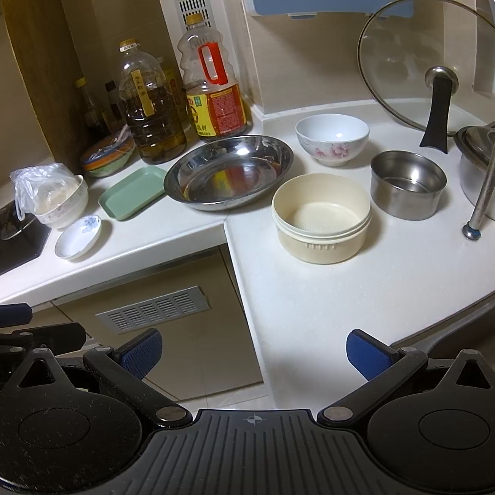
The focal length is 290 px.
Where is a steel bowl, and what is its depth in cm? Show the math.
Pixel: (226, 174)
Endpoints: (166, 193), (292, 152)
Apparent span = √((292 - 166)² + (193 - 152)²) = 133 px
Physical span ≈ 20.3 cm
Distance from the camera = focal length × physical span / apparent span = 290 × 20.3 / 133 = 44.3 cm
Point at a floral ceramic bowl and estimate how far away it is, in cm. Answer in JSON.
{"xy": [334, 146], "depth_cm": 37.8}
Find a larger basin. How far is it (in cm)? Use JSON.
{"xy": [492, 323], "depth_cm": 26.3}
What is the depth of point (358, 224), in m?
0.28
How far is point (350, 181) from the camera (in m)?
0.33
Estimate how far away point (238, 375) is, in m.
0.87
